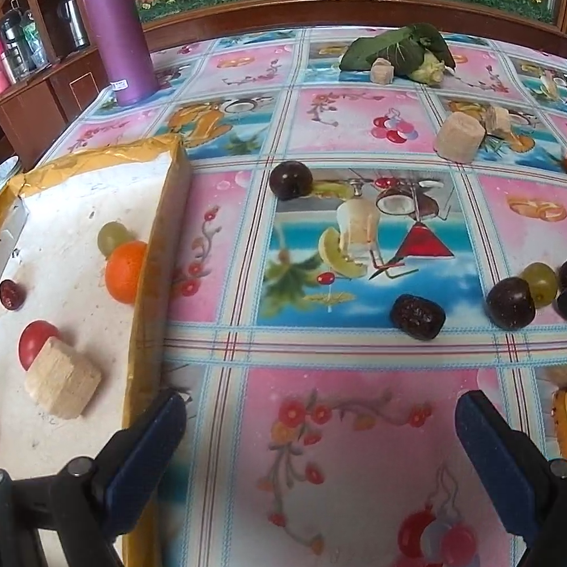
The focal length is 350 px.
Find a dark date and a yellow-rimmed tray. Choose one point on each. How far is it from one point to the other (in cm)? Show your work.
Dark date: at (418, 316), depth ≈ 15.6 cm
Yellow-rimmed tray: at (154, 267), depth ≈ 15.9 cm
Gap across the image ≈ 12.9 cm
Depth gap = 15.9 - 15.6 = 0.3 cm
Straight-line distance = √(gap across the image² + depth gap²) = √(12.9² + 0.3²) = 12.9 cm
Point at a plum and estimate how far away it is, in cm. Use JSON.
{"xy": [290, 179], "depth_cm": 20.9}
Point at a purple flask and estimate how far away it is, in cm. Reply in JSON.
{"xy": [117, 29], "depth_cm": 27.2}
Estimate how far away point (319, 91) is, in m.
0.316
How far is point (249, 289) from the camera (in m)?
0.186
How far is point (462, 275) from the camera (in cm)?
18.5
